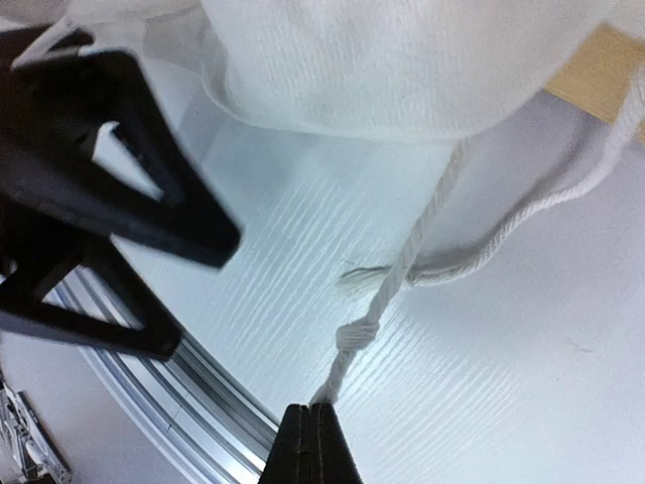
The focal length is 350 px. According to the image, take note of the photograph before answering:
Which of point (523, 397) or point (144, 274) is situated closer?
point (523, 397)

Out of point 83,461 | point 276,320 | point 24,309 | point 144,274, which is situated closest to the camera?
point 24,309

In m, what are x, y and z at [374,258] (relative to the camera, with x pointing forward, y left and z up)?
(0.164, -0.028, -0.008)

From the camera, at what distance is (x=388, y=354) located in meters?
0.166

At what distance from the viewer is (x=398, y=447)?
0.553 feet

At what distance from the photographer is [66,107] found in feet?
0.243

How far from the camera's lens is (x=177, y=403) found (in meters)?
0.220

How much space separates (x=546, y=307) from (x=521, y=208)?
0.047 m

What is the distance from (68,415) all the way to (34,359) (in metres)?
0.093

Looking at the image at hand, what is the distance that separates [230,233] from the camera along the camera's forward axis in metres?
0.093

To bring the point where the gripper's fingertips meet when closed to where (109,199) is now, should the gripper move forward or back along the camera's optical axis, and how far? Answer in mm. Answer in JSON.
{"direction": "back", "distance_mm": 23}

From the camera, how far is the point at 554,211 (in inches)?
5.07

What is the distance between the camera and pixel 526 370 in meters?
0.139

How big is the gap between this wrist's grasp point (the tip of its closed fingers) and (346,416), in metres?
0.100

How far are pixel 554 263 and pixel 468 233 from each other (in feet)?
0.145

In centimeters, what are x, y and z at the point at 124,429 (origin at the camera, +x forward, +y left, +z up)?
(25.8, 17.8, -17.4)

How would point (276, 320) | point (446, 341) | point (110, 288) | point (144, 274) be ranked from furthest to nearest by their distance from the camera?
point (144, 274) → point (276, 320) → point (446, 341) → point (110, 288)

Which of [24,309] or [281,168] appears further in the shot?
[281,168]

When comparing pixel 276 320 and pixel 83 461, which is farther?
pixel 83 461

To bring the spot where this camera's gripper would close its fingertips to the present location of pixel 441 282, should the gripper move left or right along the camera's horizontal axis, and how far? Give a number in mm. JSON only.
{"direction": "right", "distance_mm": 59}

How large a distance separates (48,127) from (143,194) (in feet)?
0.097

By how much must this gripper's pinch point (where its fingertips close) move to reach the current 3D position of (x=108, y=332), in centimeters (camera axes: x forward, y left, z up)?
(1.2, 7.3, 2.0)

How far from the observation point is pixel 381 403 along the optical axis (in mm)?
170

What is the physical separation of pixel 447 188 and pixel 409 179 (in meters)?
0.018

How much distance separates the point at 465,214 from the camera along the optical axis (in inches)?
5.73

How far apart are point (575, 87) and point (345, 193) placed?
0.402ft

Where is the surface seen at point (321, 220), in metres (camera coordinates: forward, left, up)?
(0.173, -0.003, 0.011)
